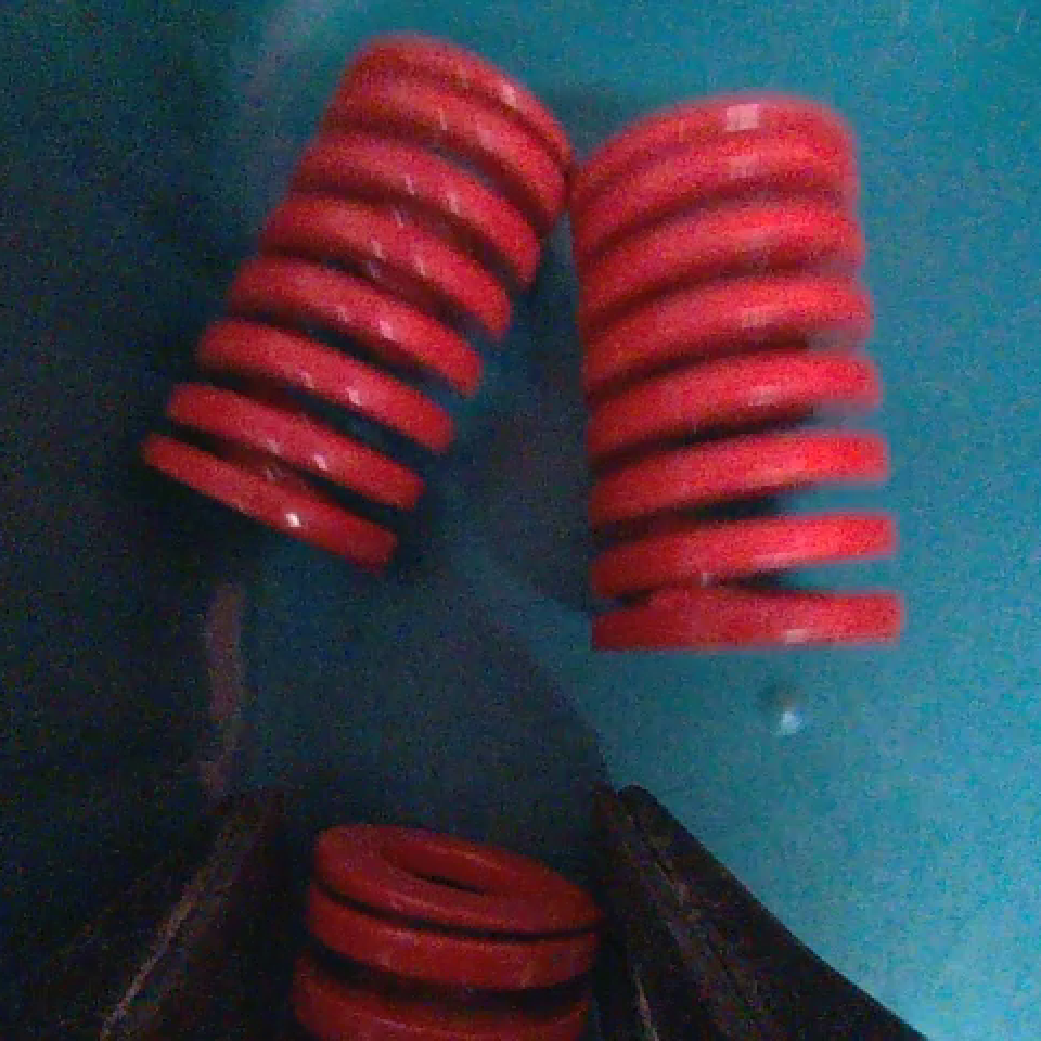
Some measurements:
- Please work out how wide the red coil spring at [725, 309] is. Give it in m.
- 0.026 m.
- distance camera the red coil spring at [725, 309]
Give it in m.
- 0.076 m.
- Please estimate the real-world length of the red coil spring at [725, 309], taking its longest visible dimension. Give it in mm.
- 50 mm.
